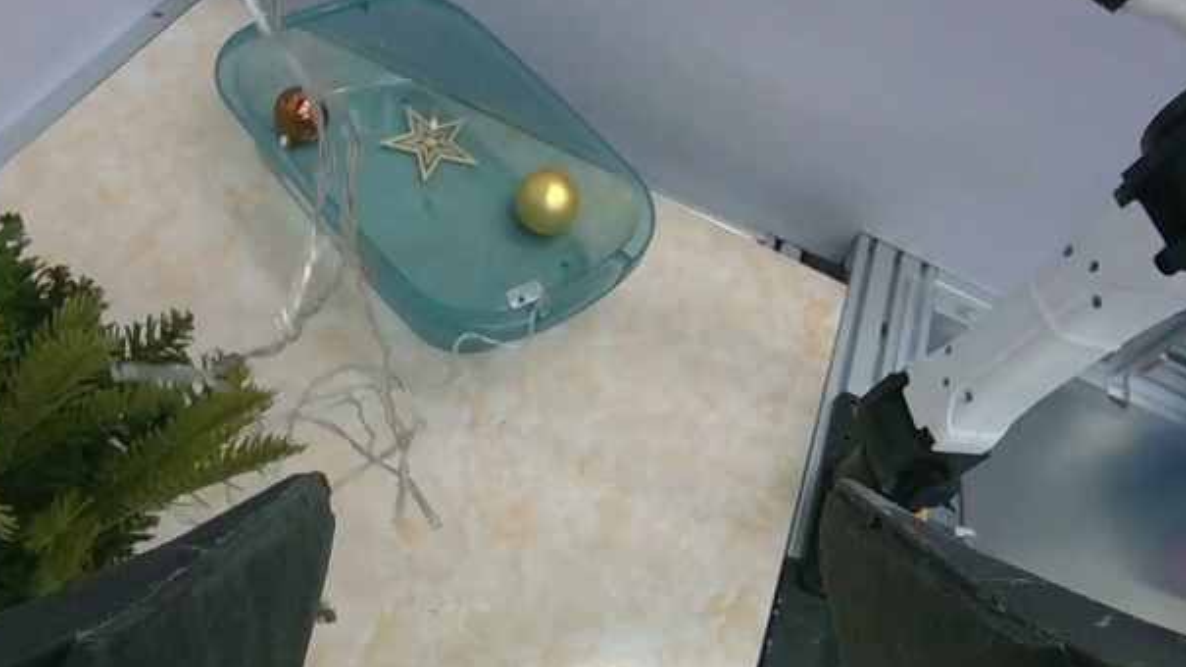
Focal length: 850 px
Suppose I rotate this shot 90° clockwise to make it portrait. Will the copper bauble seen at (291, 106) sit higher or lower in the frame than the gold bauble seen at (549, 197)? higher
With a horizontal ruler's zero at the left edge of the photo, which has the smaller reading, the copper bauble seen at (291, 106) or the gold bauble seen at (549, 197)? the copper bauble
